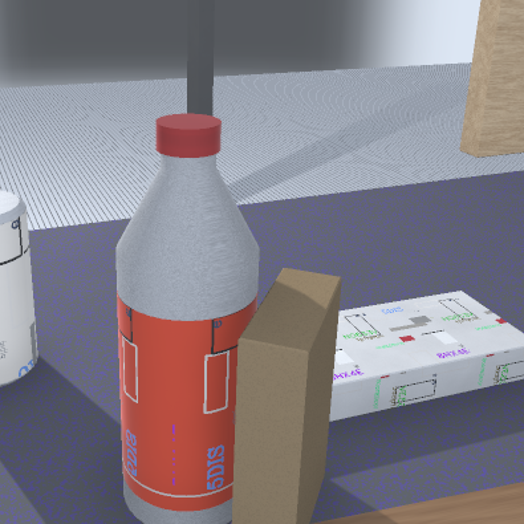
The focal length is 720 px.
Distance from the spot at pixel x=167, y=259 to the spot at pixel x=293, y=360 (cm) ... 7.0
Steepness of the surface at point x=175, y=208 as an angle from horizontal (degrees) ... 62
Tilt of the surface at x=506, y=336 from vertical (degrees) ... 90
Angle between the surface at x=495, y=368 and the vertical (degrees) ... 0
